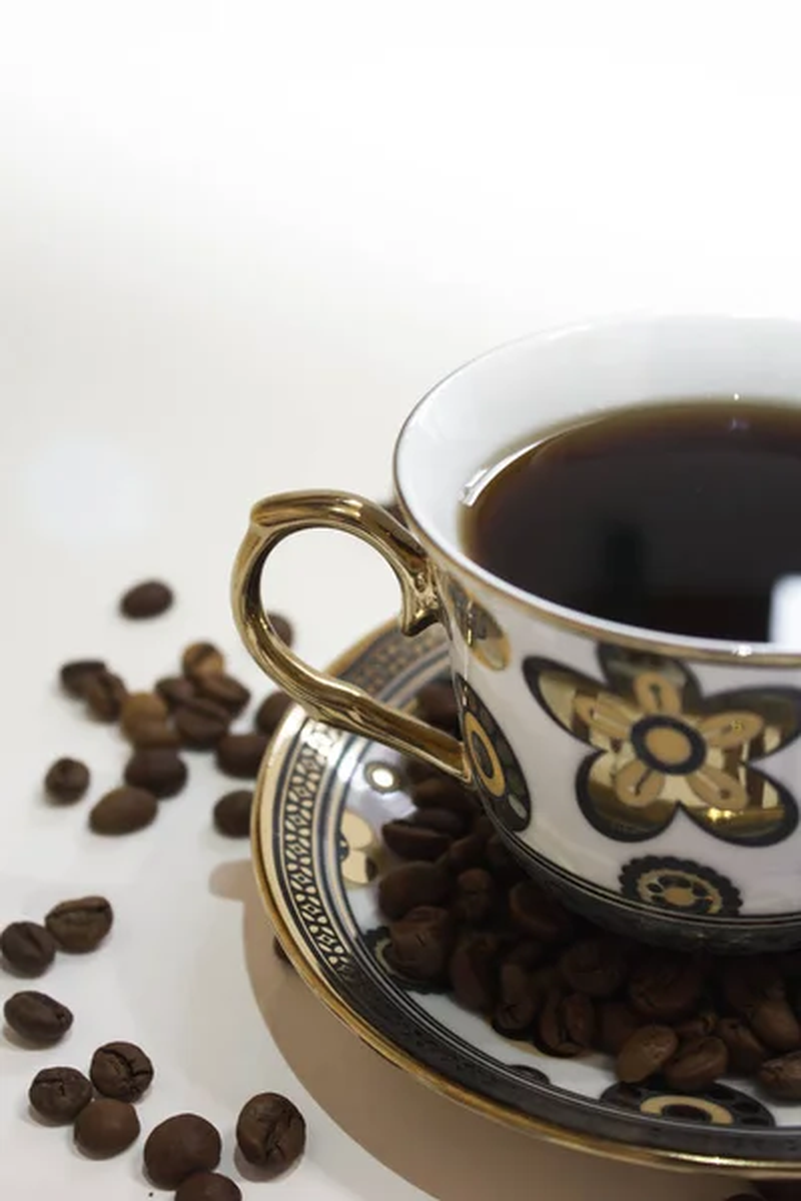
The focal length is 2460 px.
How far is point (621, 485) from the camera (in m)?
0.350
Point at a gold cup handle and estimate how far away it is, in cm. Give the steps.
Position in the image: (317, 681)
Opposite edges: (281, 495), (465, 781)
Size in the image = √((465 − 281)² + (781 − 495)²) = 340 px
True size ≈ 4.7 cm
Depth = focal length × true size ÷ size in the image = 2460 × 4.7 ÷ 340 = 34.0 cm
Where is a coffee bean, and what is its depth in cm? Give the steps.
Position in the image: (475, 971)
Opposite edges: (475, 933), (475, 1011)
Size in the image = 1011 − 933 = 78 px
True size ≈ 1.0 cm
Depth = focal length × true size ÷ size in the image = 2460 × 1.0 ÷ 78 = 31.5 cm
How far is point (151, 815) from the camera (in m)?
0.395
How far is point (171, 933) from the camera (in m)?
0.371
